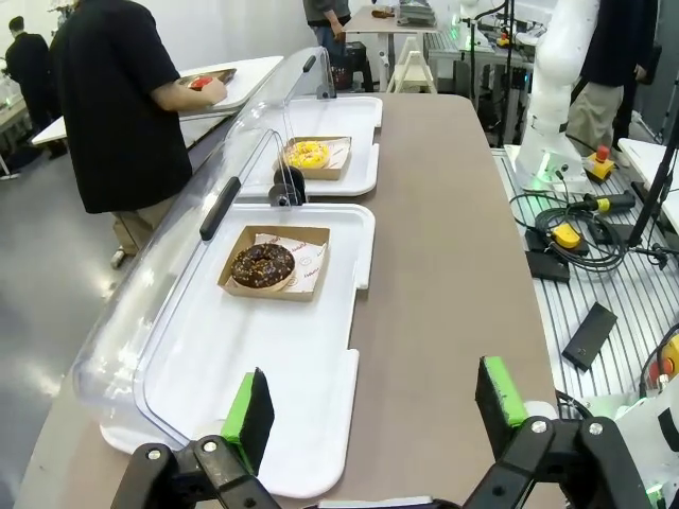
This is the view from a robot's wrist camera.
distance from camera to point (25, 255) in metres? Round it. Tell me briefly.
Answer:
The depth is 2.10 m.
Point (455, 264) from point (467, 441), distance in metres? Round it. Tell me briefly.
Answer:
I'd say 0.27 m.
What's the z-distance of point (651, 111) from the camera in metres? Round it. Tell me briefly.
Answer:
Roughly 2.60 m from the viewpoint.
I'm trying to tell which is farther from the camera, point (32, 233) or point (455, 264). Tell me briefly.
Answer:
Looks like point (32, 233).
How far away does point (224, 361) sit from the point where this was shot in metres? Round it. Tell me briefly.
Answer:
The camera is 0.46 m from point (224, 361).
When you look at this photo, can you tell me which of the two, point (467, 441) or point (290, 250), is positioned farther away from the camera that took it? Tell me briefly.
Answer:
That's point (290, 250).
